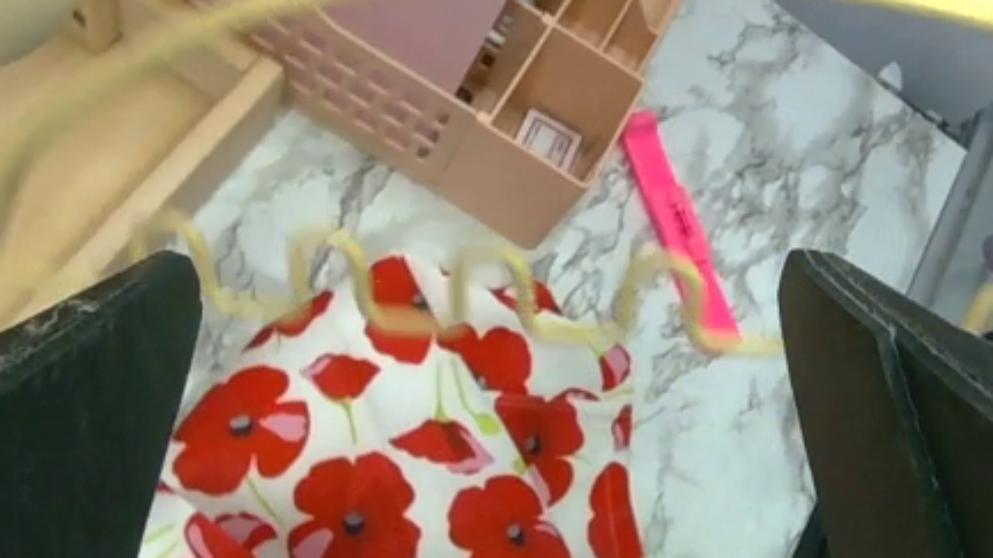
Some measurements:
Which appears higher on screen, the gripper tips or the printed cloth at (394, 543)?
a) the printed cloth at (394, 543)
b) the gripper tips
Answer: b) the gripper tips
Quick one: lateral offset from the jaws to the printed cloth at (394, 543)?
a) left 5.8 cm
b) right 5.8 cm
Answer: a) left 5.8 cm
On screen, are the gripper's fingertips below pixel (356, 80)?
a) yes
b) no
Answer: a) yes
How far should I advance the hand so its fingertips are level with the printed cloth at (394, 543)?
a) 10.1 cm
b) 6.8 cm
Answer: b) 6.8 cm
